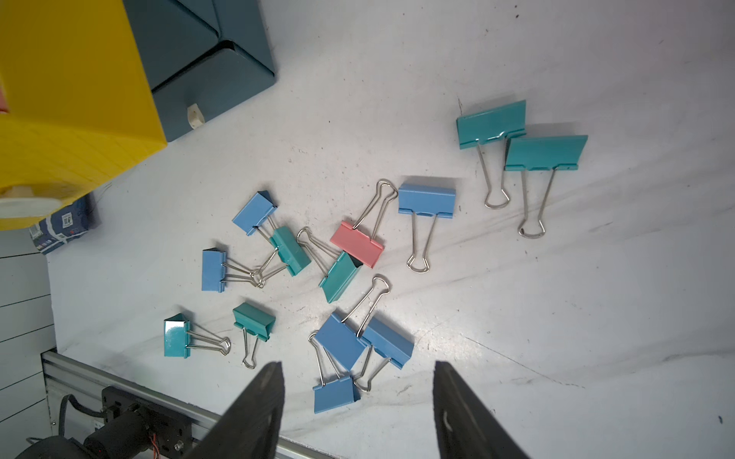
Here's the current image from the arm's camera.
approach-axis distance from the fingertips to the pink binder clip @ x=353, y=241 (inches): 6.6
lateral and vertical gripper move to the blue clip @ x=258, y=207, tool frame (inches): 4.6 left; 0.9 down
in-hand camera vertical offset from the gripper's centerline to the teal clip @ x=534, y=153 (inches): 1.8 up
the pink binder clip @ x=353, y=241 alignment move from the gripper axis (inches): 0.3 left; 1.6 down
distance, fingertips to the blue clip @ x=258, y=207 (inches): 9.6
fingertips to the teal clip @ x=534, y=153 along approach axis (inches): 5.9
